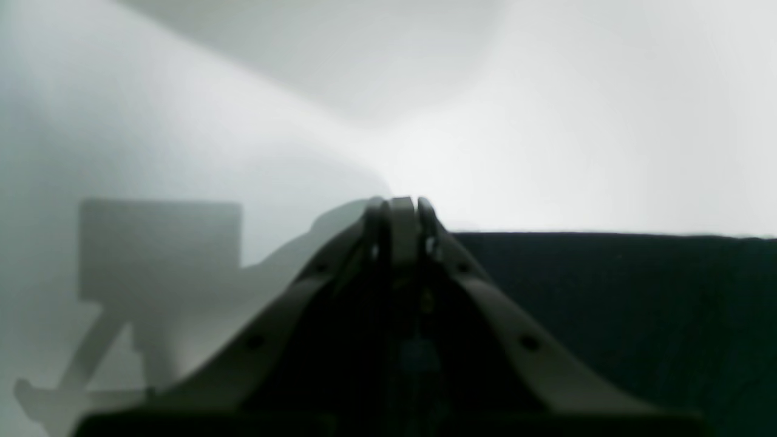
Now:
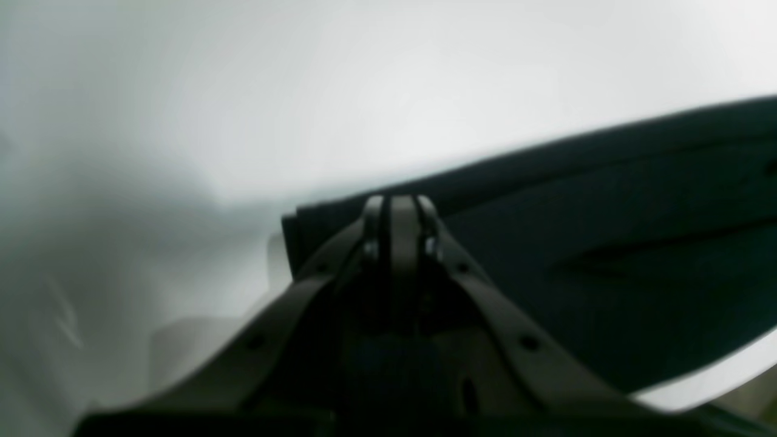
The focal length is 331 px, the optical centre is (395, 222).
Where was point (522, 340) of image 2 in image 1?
on the gripper
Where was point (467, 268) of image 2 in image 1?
on the gripper
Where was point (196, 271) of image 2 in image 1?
out of view
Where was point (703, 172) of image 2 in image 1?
out of view
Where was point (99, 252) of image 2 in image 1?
out of view
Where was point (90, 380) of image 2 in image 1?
out of view
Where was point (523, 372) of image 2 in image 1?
on the gripper
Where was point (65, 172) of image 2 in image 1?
out of view
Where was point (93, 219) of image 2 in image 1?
out of view
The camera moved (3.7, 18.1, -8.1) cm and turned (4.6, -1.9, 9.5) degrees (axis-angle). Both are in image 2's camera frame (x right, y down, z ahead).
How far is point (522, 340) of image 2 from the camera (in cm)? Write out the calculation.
In image 1: it moves with the camera, so can't triangulate
Depth ≈ 6.5 cm
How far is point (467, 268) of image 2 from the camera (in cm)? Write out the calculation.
In image 1: it moves with the camera, so can't triangulate
Depth ≈ 8.7 cm
